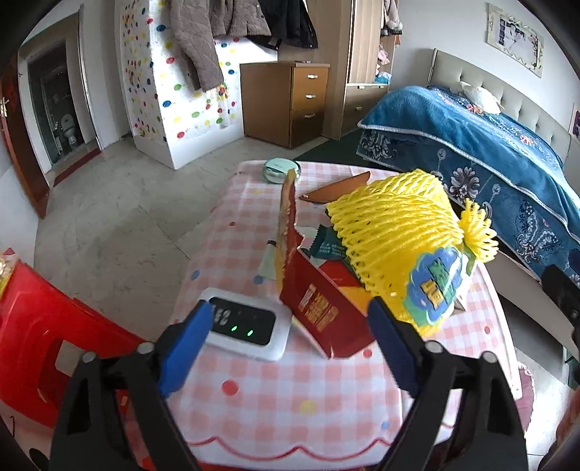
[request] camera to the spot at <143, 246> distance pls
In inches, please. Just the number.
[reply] 32.6
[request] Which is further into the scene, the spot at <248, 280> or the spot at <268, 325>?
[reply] spot at <248, 280>
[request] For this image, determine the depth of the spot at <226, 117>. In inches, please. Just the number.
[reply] 51.7
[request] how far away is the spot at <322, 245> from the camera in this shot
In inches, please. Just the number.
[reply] 8.3
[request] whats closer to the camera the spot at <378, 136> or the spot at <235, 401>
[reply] spot at <235, 401>
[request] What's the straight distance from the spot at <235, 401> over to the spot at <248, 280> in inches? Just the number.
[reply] 5.2
